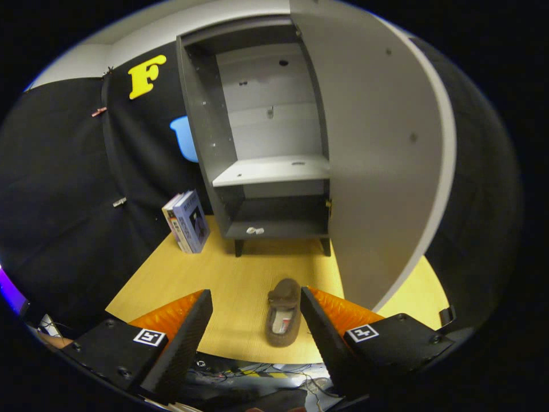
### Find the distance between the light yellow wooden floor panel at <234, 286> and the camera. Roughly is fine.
Approximately 53 cm.

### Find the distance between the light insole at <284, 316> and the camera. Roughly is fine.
Approximately 39 cm.

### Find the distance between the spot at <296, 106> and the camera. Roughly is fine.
Approximately 61 cm.

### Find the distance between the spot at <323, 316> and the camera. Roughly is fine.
Approximately 9 cm.

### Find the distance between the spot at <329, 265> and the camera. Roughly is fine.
Approximately 57 cm.

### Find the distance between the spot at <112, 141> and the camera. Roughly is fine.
Approximately 70 cm.

